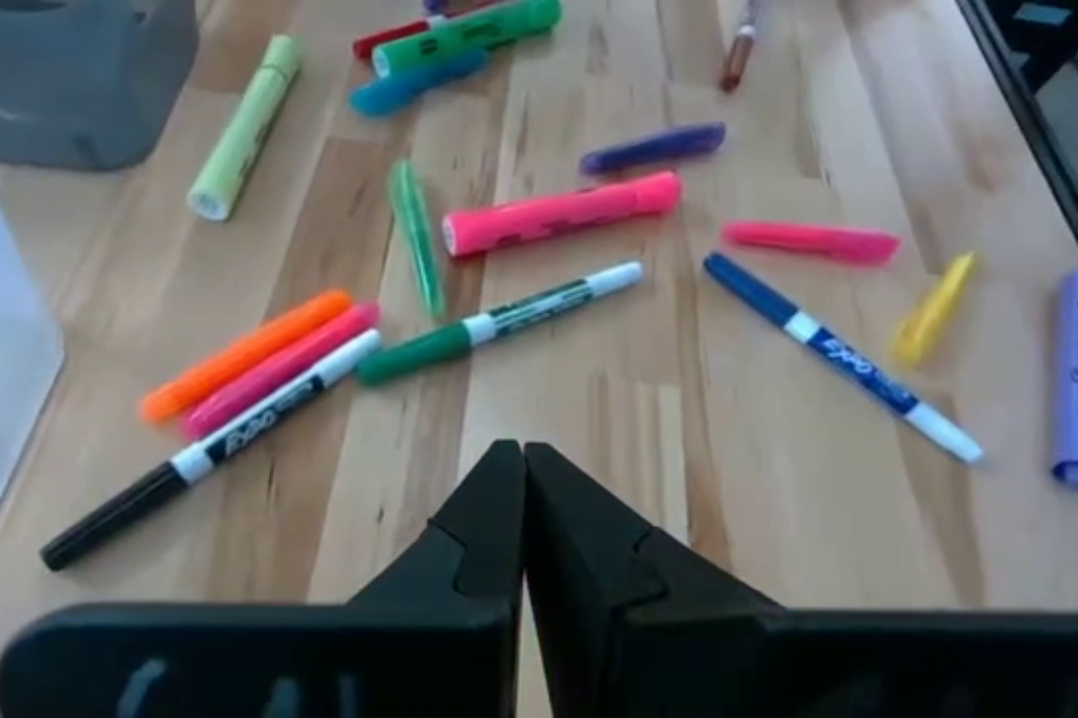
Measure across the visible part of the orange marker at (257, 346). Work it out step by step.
Physical size ≈ 8.9 cm
Endpoints: (141, 417), (344, 293)
Size in the image = √((344 - 141)² + (417 - 293)²) = 238 px
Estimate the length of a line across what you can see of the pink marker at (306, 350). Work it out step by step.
Physical size ≈ 8.8 cm
Endpoints: (184, 432), (375, 305)
Size in the image = √((375 - 184)² + (432 - 305)²) = 229 px
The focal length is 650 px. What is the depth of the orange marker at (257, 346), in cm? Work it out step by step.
Distance from the camera = focal length × physical size / size in the image = 650 × 8.9 / 238 = 24.3 cm
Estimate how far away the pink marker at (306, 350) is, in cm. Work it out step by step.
Distance from the camera = focal length × physical size / size in the image = 650 × 8.8 / 229 = 25.0 cm
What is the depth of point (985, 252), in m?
0.33
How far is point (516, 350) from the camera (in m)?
0.27
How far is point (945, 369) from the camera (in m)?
0.29
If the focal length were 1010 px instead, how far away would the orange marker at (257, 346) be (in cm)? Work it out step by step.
Distance from the camera = focal length × physical size / size in the image = 1010 × 8.9 / 238 = 37.8 cm
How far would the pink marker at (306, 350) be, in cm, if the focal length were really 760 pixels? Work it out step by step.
Distance from the camera = focal length × physical size / size in the image = 760 × 8.8 / 229 = 29.2 cm
